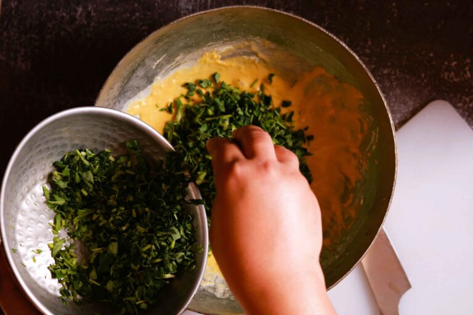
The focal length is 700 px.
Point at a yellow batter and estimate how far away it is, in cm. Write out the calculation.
Location: (310, 112)
Edge pixels: (185, 67), (362, 162)
Apparent size = sqrt((362 - 185)^2 + (162 - 67)^2) = 201 px
Real size: about 20.3 cm
Distance from the camera = focal length * real size / apparent size = 700 * 20.3 / 201 = 70.7 cm
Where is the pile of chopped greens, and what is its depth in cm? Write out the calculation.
Location: (222, 122)
Edge pixels: (164, 128), (306, 128)
Apparent size = 306 - 164 = 142 px
Real size: about 14.0 cm
Distance from the camera = focal length * real size / apparent size = 700 * 14.0 / 142 = 69.0 cm
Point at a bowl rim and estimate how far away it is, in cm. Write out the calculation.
Location: (321, 30)
Edge pixels: (173, 20), (395, 163)
Apparent size = sqrt((395 - 173)^2 + (163 - 20)^2) = 264 px
Real size: about 24.0 cm
Distance from the camera = focal length * real size / apparent size = 700 * 24.0 / 264 = 63.6 cm
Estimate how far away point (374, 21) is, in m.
0.77
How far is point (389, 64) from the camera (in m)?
0.77
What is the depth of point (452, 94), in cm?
77.1
